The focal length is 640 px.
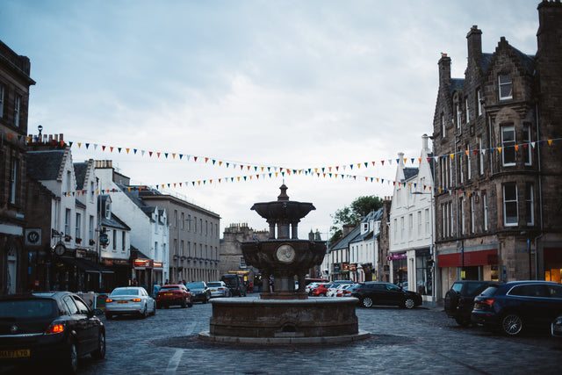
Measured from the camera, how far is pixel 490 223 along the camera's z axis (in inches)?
1460

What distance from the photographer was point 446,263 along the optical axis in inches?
1741

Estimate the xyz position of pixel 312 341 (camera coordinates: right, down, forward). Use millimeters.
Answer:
(790, 3892, 16328)

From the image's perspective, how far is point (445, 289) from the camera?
150 ft

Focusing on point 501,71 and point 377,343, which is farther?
point 501,71

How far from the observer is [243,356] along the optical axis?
13.8m

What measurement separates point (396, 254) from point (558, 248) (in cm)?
2386

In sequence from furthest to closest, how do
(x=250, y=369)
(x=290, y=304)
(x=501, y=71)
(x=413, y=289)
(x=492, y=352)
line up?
1. (x=413, y=289)
2. (x=501, y=71)
3. (x=290, y=304)
4. (x=492, y=352)
5. (x=250, y=369)

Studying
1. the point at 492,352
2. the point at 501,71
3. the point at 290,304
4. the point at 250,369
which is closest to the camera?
the point at 250,369

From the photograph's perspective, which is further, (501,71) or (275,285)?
(501,71)

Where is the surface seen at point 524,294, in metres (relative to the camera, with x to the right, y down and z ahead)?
(7.06, 3.11, 18.69)

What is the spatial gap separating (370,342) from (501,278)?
2068 centimetres

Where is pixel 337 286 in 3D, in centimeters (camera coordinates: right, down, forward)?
(430, 754, 4897)

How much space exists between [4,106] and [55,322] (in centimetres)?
2160

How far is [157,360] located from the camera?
13.2 m

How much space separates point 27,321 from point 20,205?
21993 millimetres

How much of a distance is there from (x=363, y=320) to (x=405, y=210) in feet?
97.9

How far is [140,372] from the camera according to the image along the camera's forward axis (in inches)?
451

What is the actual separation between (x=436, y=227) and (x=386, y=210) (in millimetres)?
17251

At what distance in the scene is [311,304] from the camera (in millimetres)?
16703

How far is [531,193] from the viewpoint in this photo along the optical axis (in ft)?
115

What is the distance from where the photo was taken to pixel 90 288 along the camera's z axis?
4528 cm

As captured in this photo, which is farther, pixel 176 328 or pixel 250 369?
pixel 176 328
